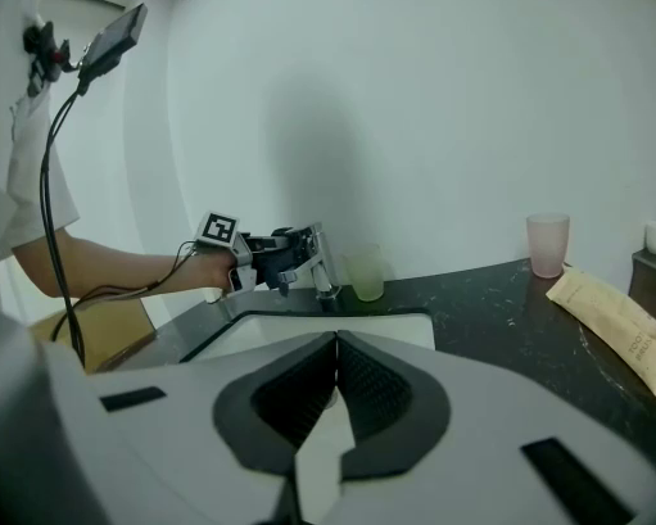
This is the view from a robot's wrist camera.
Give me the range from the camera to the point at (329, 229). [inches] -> 18 in.
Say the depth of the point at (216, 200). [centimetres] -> 56 cm, roughly.
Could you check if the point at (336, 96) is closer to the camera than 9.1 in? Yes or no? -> no
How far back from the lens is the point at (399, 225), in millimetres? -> Looks like 405 mm.
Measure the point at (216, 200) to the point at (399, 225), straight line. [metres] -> Around 0.56 m, point to point.
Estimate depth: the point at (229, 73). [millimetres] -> Close to 394 mm.
